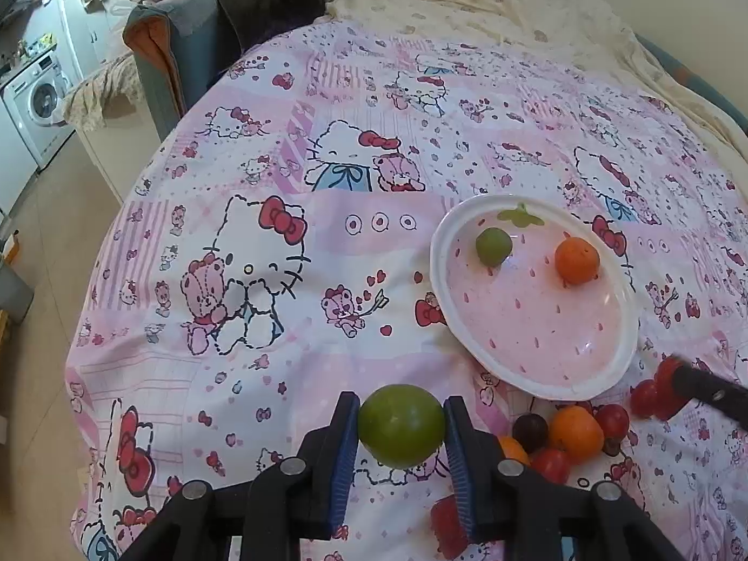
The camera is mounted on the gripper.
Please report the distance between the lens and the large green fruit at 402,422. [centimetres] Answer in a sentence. It's 10.4 centimeters away.
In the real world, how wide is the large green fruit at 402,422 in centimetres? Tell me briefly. Close to 2.9 centimeters.
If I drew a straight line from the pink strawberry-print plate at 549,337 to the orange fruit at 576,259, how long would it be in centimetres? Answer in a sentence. I'd say 7.5 centimeters.
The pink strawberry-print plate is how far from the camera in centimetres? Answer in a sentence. I'd estimate 25.5 centimeters.
